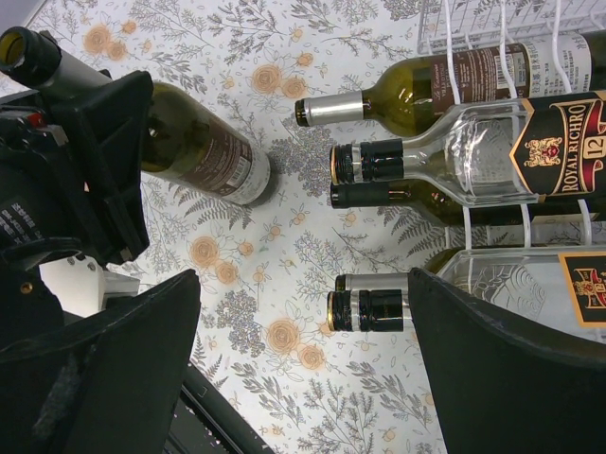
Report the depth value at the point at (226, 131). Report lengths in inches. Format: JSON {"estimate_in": 13.1}
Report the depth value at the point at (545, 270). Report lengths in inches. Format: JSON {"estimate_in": 8.6}
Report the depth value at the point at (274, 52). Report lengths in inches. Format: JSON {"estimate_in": 19.0}
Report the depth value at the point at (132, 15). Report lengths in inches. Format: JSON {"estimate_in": 21.1}
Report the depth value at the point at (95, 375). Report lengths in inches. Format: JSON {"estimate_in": 3.0}
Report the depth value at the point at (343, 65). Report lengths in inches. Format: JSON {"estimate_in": 18.1}
